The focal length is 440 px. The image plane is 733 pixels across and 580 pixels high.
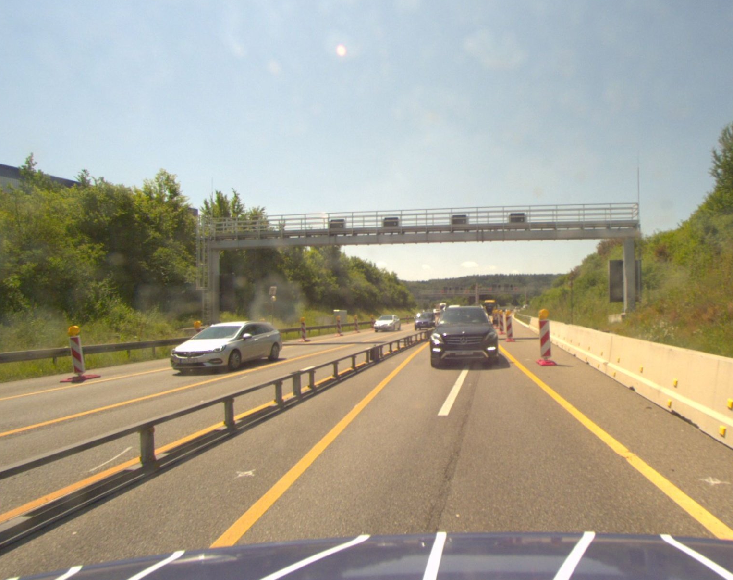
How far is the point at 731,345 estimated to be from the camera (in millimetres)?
9811

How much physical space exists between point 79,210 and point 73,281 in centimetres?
813

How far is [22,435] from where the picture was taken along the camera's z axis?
7.92 meters

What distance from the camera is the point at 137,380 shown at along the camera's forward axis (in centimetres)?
1399

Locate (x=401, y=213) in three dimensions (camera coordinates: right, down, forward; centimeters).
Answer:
(242, -450, 2632)

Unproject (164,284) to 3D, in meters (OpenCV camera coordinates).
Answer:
(-13.03, -0.26, 32.51)

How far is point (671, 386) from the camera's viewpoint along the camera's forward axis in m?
5.56

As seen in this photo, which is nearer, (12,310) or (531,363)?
(531,363)

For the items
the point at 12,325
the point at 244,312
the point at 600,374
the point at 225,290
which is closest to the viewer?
the point at 600,374

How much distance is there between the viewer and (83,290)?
1004 inches

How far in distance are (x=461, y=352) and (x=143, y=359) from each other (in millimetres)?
14407

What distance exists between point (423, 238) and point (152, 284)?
687 inches

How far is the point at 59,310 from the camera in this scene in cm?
2381

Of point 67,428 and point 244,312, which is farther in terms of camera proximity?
point 244,312

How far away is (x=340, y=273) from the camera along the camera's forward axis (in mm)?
68337

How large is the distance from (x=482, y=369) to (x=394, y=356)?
17.4ft

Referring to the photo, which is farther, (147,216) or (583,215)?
(147,216)

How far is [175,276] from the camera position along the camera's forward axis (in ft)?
99.9

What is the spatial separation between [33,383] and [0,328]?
258 inches

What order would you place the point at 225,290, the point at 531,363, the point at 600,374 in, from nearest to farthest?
the point at 600,374 < the point at 531,363 < the point at 225,290

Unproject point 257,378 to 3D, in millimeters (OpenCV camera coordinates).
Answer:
(-2909, 2521, 13039)

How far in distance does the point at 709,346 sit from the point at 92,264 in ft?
95.3

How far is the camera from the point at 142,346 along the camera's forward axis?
2020 cm
